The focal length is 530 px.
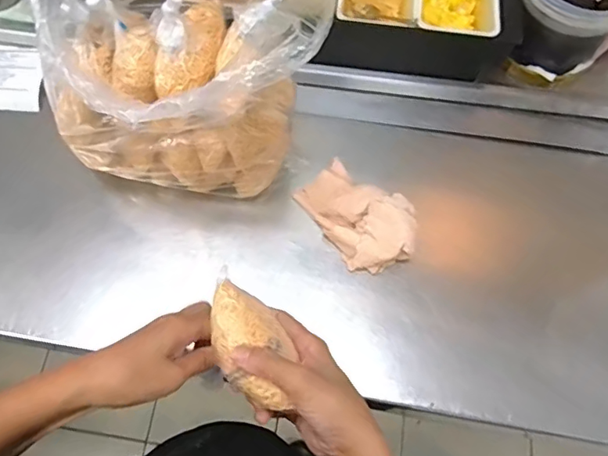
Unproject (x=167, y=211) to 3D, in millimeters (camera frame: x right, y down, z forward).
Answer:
(-156, -19, 581)

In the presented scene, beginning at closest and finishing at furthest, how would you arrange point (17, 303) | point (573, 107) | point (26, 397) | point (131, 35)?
point (26, 397) → point (131, 35) → point (17, 303) → point (573, 107)

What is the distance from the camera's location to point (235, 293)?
16.15 inches

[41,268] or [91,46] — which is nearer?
[91,46]

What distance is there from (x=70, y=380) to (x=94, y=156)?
251 mm

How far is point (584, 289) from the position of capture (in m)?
0.633

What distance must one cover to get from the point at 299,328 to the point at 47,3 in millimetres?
332

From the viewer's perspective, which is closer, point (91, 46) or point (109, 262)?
point (91, 46)

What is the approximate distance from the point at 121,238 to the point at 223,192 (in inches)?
4.83

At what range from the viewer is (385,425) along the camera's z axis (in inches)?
52.06

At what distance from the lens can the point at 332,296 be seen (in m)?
0.541

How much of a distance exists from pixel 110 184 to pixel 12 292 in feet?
0.502

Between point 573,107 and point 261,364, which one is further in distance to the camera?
point 573,107

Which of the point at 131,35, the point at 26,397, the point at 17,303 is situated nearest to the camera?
the point at 26,397

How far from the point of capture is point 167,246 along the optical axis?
0.560m

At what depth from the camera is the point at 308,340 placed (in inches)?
16.59

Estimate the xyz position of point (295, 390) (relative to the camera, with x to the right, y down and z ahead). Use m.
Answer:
(-0.008, 0.116, 0.378)

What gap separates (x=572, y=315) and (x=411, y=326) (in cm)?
22.4

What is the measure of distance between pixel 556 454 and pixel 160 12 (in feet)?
4.229

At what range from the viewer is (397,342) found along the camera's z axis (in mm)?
532

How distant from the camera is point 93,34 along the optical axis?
46.2cm

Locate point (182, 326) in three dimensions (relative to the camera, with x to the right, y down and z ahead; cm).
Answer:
(-9.6, 7.6, 40.5)

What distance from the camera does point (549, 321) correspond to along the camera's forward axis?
0.646 m
